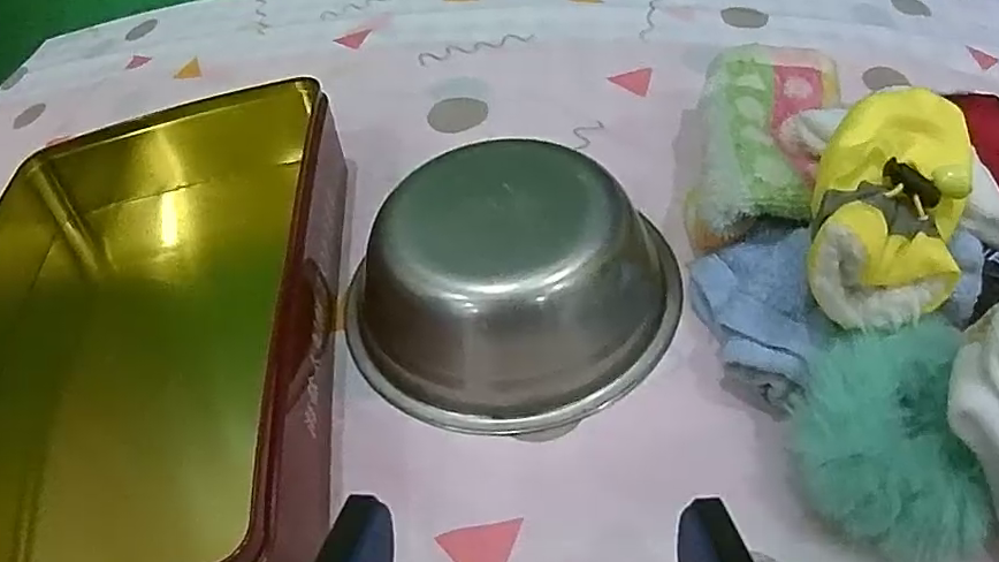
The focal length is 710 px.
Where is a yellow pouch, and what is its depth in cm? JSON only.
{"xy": [891, 192], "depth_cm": 19.6}
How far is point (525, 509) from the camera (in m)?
0.215
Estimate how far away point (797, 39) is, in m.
0.391
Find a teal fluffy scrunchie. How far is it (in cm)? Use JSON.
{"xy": [883, 434], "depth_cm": 18.2}
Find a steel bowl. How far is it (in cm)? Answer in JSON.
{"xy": [518, 281], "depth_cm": 22.5}
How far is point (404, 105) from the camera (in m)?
0.368
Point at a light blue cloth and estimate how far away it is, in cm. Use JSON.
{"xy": [760, 320], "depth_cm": 21.9}
